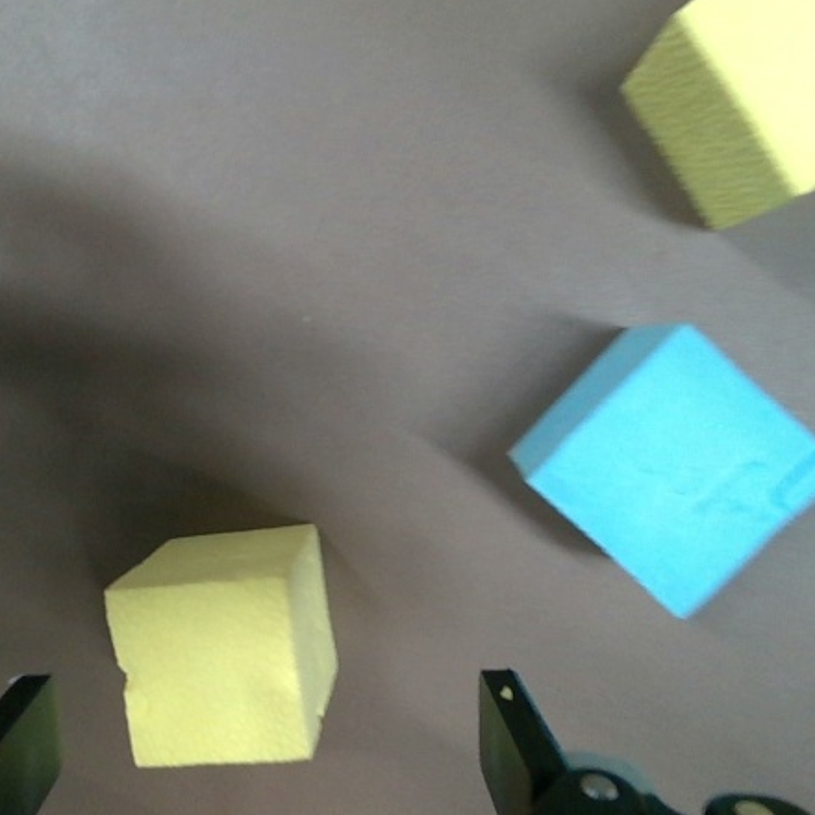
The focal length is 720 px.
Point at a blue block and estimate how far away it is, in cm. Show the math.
Position in the image: (665, 454)
Endpoints: (600, 548), (751, 380)
Size in pixels = sqrt((751 - 600)**2 + (548 - 380)**2) = 226 px
Physical size ~ 6.1 cm
Depth = focal length * physical size / size in pixels = 720 * 6.1 / 226 = 19.4 cm
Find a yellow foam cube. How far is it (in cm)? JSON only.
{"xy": [221, 621], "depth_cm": 21.1}
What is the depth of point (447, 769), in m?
0.273
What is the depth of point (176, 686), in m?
0.214
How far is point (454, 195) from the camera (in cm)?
25.3
